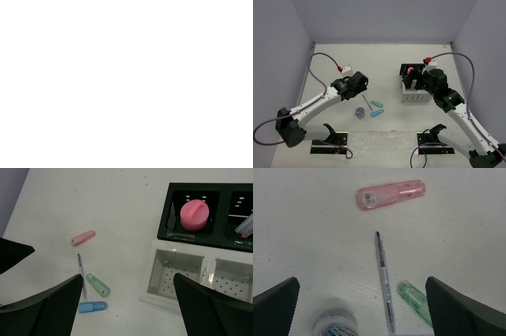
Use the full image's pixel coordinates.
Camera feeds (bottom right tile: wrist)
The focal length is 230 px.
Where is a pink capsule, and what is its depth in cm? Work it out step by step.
Position in the image: (391, 195)
Opposite edges: (357, 200), (425, 188)
Size in pixels = √((425 − 357)² + (200 − 188)²) = 69 px
Actual size ≈ 8.6 cm
Depth = focal length × actual size ÷ size in pixels = 230 × 8.6 ÷ 69 = 28.7 cm
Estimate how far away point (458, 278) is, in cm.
31.7
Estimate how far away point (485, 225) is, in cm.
31.2
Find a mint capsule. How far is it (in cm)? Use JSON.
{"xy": [415, 302], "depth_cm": 30.1}
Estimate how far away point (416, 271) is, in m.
0.31
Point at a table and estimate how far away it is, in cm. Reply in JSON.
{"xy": [268, 185], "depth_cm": 26.4}
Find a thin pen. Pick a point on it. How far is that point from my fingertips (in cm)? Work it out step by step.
Where the fingertips would meet: pixel (359, 295), depth ≈ 14.8 cm
Thin pen: pixel (384, 280), depth ≈ 29.3 cm
Ahead = object depth − fingertip depth = 29.3 − 14.8 = 14.5 cm
Right of the fingertips ≈ 2.5 cm
Down from the fingertips ≈ 0.5 cm
Distance = √(ahead² + right² + down²) = √(14.5² + 2.5² + 0.5²) = 14.7 cm
